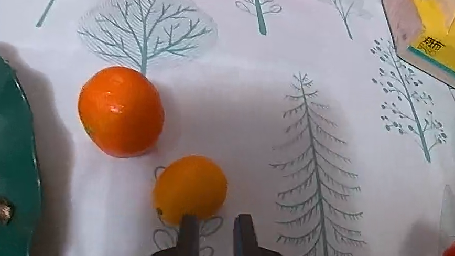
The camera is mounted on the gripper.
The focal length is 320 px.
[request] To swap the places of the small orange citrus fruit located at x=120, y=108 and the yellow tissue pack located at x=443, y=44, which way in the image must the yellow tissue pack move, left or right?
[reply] Left.
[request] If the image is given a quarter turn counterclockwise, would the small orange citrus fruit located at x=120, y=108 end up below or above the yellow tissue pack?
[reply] Below.
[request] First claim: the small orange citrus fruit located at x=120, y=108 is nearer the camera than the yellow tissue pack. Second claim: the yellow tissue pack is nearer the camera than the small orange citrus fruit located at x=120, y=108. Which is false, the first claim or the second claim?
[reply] The second claim.
